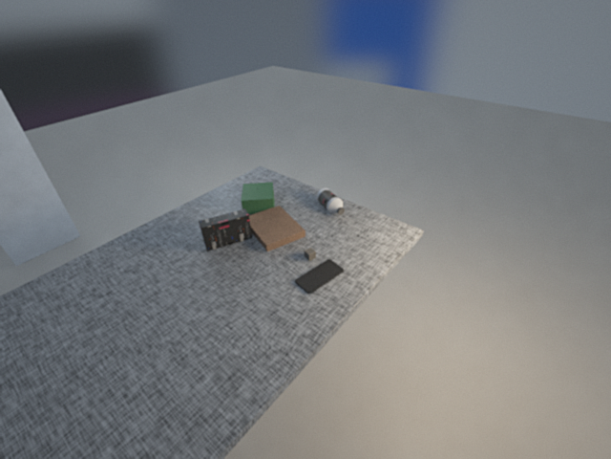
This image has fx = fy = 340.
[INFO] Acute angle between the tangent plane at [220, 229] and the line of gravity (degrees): 0
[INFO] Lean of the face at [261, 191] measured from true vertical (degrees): 90
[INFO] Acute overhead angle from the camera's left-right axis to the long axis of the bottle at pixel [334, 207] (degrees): 61
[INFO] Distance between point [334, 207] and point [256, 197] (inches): 12.7
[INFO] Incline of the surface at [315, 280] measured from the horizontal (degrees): 0
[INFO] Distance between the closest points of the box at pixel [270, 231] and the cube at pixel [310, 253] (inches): 3.7
